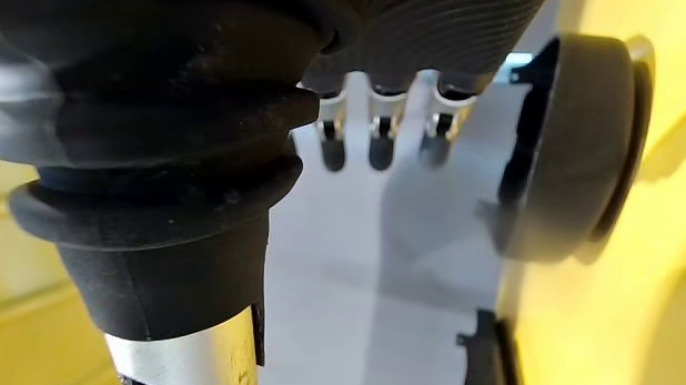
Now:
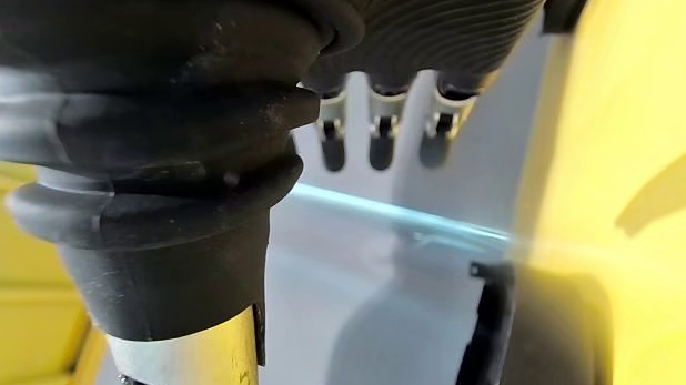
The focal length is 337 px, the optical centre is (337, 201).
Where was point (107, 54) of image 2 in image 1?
on the gripper
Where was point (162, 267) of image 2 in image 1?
on the gripper
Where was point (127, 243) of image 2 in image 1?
on the gripper
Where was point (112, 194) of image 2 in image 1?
on the gripper
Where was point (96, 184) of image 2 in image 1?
on the gripper
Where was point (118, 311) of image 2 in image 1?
on the gripper
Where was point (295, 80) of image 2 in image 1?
on the gripper
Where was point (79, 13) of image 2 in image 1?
on the gripper
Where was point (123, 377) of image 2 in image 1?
on the gripper
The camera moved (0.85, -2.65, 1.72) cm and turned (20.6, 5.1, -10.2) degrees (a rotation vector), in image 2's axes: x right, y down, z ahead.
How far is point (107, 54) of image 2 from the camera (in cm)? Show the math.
In image 1: it moves with the camera, so can't triangulate
Estimated depth ≈ 4.3 cm
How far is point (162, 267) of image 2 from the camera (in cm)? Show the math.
In image 1: it moves with the camera, so can't triangulate
Estimated depth ≈ 6.5 cm
